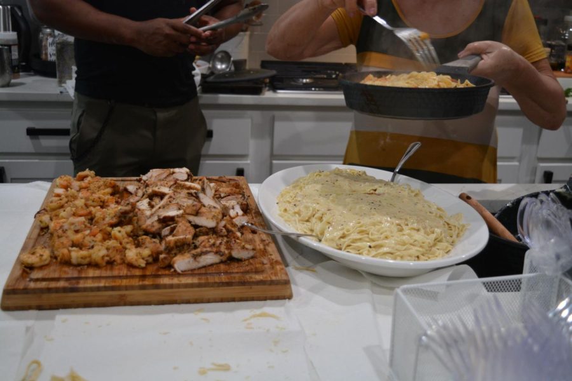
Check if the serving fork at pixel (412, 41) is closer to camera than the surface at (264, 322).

no

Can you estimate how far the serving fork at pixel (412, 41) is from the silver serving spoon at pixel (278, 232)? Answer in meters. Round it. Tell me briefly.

approx 0.5 m

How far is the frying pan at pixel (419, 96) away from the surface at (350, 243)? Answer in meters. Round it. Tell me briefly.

About 0.3 m, straight-line.

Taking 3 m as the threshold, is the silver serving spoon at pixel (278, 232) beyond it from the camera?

no

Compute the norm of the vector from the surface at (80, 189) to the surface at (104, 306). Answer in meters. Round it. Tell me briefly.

approx 0.4 m

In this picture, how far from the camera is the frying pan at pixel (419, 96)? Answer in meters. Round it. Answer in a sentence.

The frying pan at pixel (419, 96) sits about 1.5 m away.

